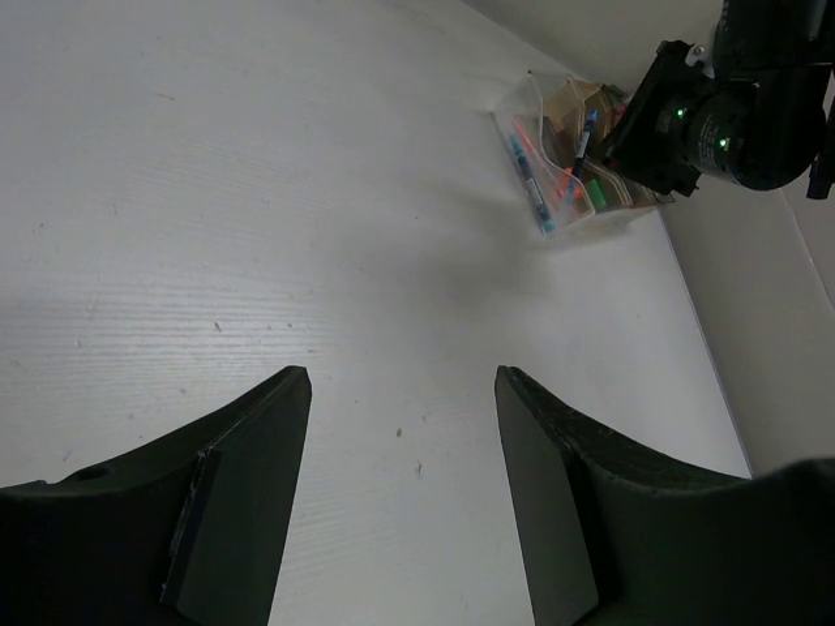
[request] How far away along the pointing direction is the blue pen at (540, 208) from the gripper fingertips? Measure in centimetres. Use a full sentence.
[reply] Projected onto the approach axis, the distance from the fingertips to the blue pen at (540, 208) comes to 34.2 centimeters.
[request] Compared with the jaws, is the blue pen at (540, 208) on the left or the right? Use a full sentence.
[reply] The blue pen at (540, 208) is positioned to the gripper's right.
